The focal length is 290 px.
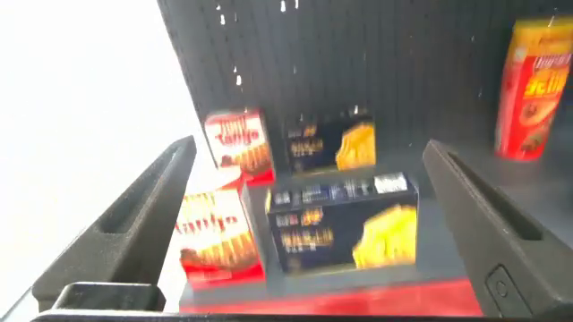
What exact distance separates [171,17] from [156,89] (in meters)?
0.124

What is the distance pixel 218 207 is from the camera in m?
0.311

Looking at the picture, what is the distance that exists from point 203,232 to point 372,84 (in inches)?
14.80

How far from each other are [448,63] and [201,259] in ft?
1.621

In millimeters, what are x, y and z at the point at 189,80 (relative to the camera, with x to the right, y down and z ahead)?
(-169, -148, 510)

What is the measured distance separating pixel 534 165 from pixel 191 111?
0.590 meters

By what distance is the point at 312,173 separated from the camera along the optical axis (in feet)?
1.839

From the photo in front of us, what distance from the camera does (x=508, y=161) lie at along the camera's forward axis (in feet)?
1.618

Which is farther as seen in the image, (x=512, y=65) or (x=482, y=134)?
(x=482, y=134)

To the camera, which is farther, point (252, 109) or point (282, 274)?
point (252, 109)

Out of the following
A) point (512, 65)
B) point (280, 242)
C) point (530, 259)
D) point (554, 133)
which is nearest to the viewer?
point (530, 259)

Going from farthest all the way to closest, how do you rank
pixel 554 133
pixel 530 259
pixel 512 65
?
pixel 554 133
pixel 512 65
pixel 530 259

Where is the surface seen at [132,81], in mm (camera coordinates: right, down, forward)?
(-270, -145, 510)

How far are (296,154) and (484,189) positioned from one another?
1.498 ft

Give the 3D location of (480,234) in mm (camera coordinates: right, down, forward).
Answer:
(54, 19, 81)

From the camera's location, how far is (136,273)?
7.2 centimetres

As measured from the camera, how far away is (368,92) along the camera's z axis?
52.4 centimetres

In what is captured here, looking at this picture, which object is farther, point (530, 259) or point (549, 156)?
point (549, 156)

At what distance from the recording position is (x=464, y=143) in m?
0.559

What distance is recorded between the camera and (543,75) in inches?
16.40

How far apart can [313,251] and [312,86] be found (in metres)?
0.298

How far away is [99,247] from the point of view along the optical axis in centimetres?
6.8

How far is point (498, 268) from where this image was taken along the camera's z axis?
0.074 metres
